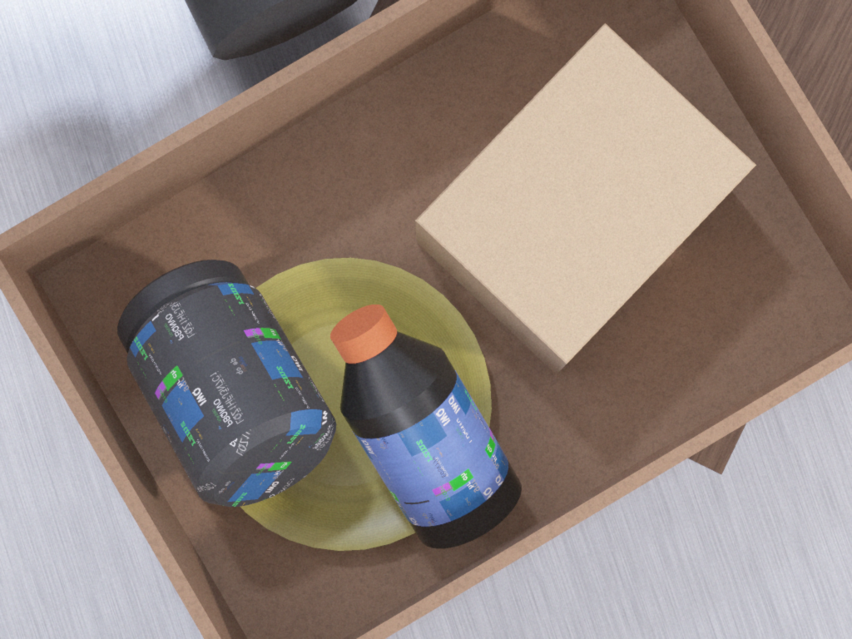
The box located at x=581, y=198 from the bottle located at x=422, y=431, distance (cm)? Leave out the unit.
13.8
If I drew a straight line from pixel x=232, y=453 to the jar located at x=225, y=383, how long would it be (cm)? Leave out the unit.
3.5
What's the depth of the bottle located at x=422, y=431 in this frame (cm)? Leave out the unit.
115.8
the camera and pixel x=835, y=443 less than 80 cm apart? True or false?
false
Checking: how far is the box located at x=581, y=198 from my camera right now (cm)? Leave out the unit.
117.0
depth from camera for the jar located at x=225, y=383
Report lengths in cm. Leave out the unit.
115.3
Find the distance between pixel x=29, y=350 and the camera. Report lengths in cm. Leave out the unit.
126.5
